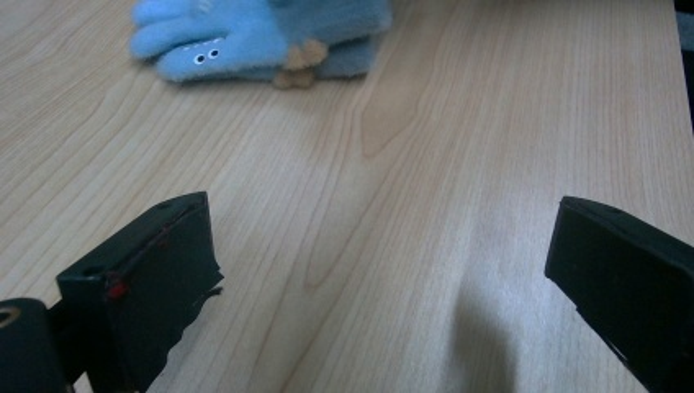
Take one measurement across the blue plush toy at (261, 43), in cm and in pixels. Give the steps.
Physical span: about 11.6 cm
Edge pixels: (131, 43), (370, 43)
Span in the image = 370 - 131 = 239 px
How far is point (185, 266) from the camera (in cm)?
7.6
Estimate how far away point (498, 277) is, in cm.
11.9
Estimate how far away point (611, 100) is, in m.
0.16
